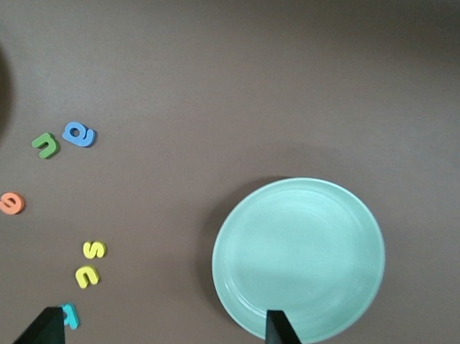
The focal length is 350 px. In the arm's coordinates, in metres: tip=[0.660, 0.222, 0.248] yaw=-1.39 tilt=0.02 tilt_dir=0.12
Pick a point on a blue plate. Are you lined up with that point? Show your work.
Blue plate: pixel (299, 252)
Where the gripper would land: (179, 221)
Offset right in the image ≈ 0.143 m
Offset up in the image ≈ -0.038 m
Image right, in the arm's axes = (cos(yaw), sin(yaw)) = (cos(-1.39), sin(-1.39)) = (0.180, -0.984)
Image up, in the arm's axes = (-sin(yaw), cos(yaw)) = (0.984, 0.180)
Move = offset right * image right + offset up * image up = 0.143 * (0.180, -0.984) + (-0.038) * (0.984, 0.180) = (-0.012, -0.148) m
Goal = tip + move = (0.660, 0.222) + (-0.012, -0.148) = (0.648, 0.074) m
Distance to move = sqrt((-0.012)^2 + (-0.148)^2) = 0.148 m
Lined up (within 0.02 m)? 0.148 >= 0.02, so no
